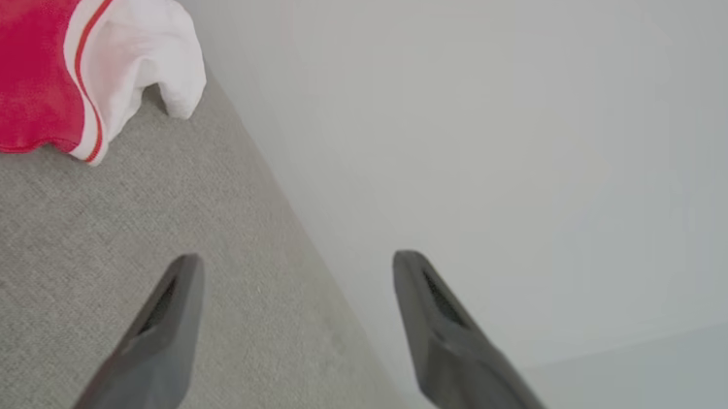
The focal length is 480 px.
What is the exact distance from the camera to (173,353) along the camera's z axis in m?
0.078

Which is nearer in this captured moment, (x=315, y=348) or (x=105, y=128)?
(x=105, y=128)

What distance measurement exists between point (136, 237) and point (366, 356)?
0.855 ft

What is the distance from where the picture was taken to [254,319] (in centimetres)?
27.8

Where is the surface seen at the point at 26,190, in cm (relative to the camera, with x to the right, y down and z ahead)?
(-13.0, -0.5, 16.8)

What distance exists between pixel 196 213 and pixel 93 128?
82mm

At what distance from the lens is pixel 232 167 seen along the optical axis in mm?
312

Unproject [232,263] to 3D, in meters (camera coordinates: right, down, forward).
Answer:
(-0.078, 0.035, 0.275)

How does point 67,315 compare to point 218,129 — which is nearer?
point 67,315

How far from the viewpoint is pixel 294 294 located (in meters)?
0.336

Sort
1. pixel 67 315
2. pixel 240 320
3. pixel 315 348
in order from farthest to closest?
1. pixel 315 348
2. pixel 240 320
3. pixel 67 315

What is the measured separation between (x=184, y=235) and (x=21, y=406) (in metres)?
0.112

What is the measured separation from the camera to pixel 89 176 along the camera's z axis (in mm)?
197

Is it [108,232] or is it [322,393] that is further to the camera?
[322,393]

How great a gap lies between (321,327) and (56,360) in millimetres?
214

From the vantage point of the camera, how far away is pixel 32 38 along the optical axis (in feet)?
0.564

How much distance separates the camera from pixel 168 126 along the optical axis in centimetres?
26.2

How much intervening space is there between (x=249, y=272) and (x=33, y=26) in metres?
0.175

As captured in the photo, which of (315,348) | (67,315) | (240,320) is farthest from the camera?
(315,348)

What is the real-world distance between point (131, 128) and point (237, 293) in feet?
0.358

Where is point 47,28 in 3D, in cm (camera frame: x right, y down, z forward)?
(-13.0, -7.3, 17.8)

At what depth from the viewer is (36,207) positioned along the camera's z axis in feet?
0.555

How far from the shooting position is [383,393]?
1.419ft
